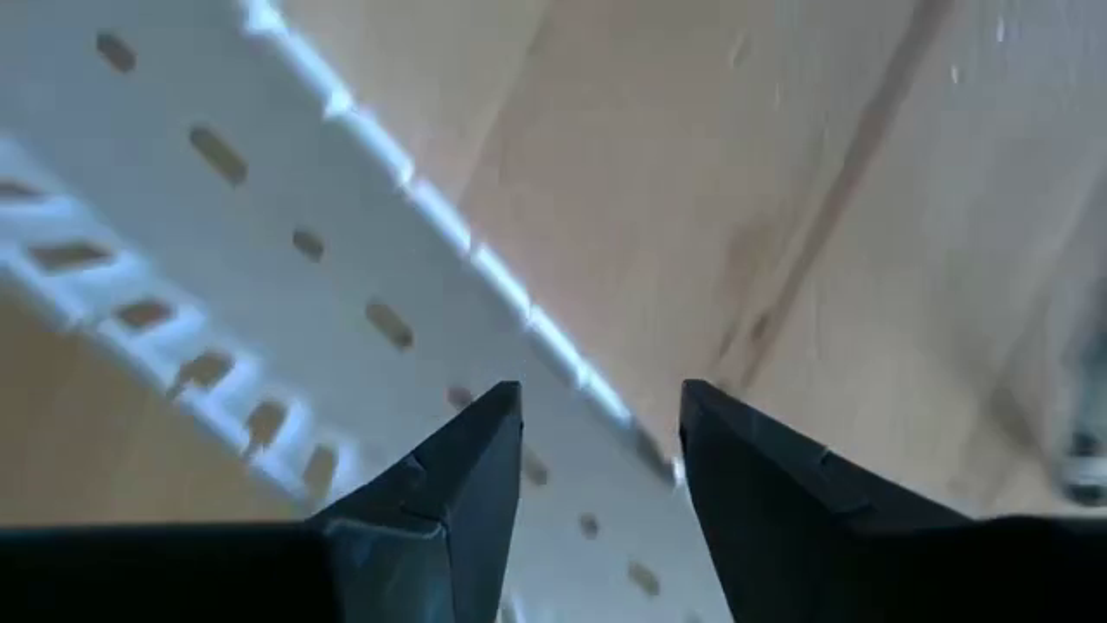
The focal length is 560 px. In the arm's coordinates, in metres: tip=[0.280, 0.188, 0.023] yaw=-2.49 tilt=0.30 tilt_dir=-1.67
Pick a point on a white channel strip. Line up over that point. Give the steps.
White channel strip: pixel (260, 191)
Where the gripper would land: (568, 367)
Offset right in the image ≈ -0.068 m
Offset up in the image ≈ 0.043 m
Image right, in the arm's axes = (cos(yaw), sin(yaw)) = (cos(-2.49), sin(-2.49)) = (-0.795, -0.606)
Image up, in the arm's axes = (-sin(yaw), cos(yaw)) = (0.606, -0.795)
Move = offset right · image right + offset up · image up = -0.068 · (-0.795, -0.606) + 0.043 · (0.606, -0.795) = (0.080, 0.007) m
Target = tip + move = (0.280, 0.188) + (0.080, 0.007) = (0.360, 0.195) m
Length of the move = √(0.080² + 0.007²) = 0.080 m
Lined up before moving (within 0.02 m)? 0.080 ≥ 0.02, so no
